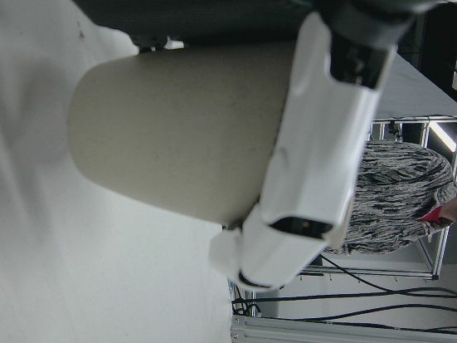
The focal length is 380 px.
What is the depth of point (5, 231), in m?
0.15
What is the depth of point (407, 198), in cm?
147.5
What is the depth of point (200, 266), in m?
0.47
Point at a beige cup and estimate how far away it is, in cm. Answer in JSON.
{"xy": [173, 144], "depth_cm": 11.6}
